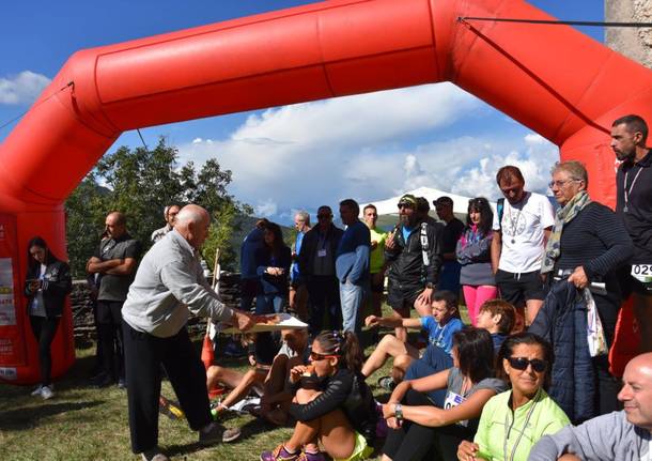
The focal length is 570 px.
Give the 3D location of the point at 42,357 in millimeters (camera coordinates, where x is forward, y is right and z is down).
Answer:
(5285, -2635, 1181)

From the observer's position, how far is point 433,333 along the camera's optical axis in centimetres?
390

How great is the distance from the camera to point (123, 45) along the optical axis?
479cm

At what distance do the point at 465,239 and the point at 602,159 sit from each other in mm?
1664

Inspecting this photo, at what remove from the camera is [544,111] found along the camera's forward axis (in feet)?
13.0

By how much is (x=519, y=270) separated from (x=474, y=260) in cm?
78

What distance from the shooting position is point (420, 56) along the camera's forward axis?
4191 mm

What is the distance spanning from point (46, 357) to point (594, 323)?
4.68 meters

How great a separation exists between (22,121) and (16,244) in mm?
1176

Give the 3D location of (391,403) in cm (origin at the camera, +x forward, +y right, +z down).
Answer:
(306, 35, 93)

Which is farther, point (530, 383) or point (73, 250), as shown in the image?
point (73, 250)

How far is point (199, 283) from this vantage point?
3742mm

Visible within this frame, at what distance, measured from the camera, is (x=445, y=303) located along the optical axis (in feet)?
12.5

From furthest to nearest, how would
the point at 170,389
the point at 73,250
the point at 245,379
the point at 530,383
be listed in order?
the point at 73,250
the point at 170,389
the point at 245,379
the point at 530,383

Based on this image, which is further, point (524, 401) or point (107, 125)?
point (107, 125)

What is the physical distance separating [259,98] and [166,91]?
29.8 inches

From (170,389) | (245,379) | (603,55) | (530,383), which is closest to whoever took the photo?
(530,383)

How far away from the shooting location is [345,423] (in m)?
3.44

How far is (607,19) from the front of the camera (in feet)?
18.1

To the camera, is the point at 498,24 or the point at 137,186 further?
the point at 137,186

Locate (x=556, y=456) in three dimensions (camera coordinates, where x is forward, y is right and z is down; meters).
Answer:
(2.07, 0.84, 0.82)

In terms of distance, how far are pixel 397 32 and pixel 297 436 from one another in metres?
2.84

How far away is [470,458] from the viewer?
8.31 feet
